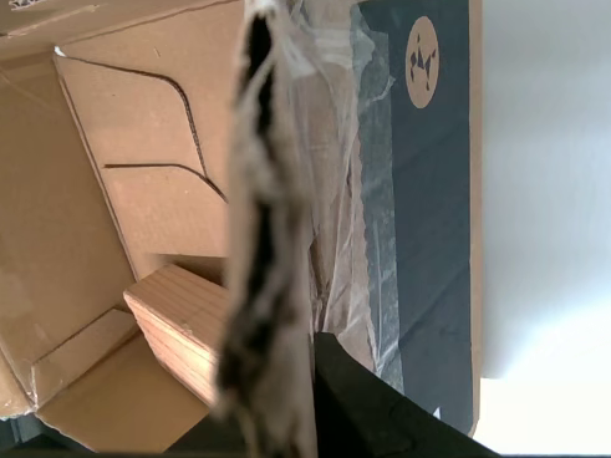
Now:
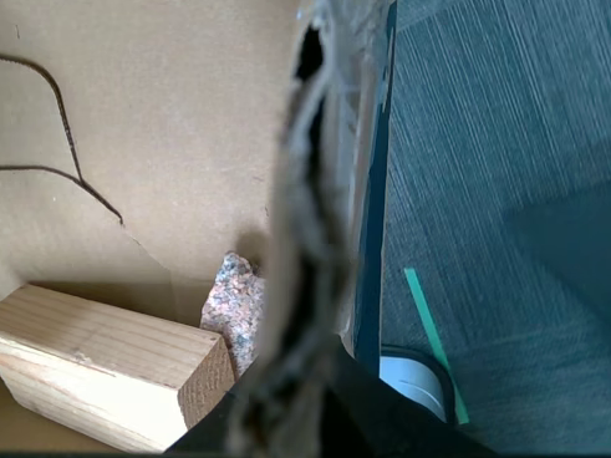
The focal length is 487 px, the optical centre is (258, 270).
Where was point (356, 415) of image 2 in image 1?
on the gripper
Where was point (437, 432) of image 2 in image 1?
on the gripper
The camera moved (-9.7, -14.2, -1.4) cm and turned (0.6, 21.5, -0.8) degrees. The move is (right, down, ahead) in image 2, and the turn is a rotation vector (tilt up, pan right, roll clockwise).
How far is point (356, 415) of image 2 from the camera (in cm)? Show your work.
In image 1: it moves with the camera, so can't triangulate
Depth ≈ 6.9 cm
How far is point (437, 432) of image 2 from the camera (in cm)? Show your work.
In image 1: it moves with the camera, so can't triangulate
Depth ≈ 6.4 cm
